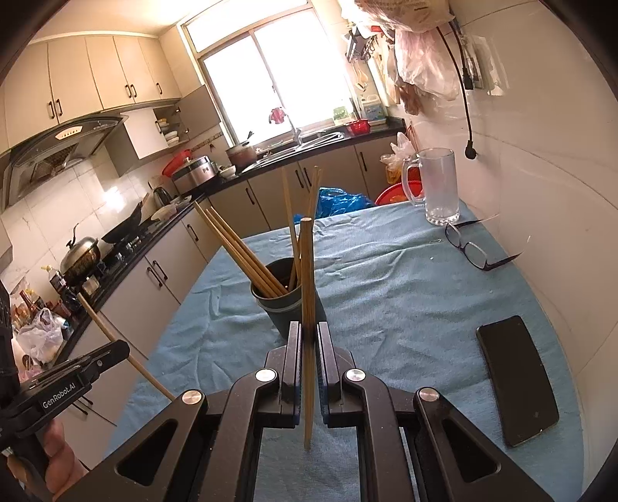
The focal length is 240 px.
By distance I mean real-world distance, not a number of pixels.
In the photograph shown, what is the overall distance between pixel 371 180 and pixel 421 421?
4.937 ft

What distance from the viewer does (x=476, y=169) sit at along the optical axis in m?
0.524

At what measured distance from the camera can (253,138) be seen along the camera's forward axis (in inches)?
71.53

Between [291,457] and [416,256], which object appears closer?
[291,457]

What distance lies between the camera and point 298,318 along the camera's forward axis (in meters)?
0.299

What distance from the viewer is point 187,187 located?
1.533 m

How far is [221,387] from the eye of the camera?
0.999 ft

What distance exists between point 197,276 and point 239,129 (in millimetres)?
1385

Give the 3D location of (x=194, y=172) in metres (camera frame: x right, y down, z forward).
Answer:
(-0.789, -0.672, 1.476)

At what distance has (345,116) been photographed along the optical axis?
1612 millimetres

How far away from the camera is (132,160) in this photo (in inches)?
48.50

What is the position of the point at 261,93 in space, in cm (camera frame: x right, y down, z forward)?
(-37.3, -149.5, 162.1)

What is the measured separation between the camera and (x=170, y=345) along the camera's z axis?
1.358 ft

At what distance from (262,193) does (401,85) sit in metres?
1.125

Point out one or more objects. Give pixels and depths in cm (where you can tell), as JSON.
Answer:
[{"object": "dark grey utensil holder", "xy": [278, 313], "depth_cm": 29.2}, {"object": "black phone", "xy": [518, 379]}, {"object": "glass mug", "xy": [438, 185]}]

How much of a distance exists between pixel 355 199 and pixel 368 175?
709 millimetres

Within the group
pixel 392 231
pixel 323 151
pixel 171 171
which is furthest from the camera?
pixel 171 171

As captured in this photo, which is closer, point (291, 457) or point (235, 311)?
point (291, 457)
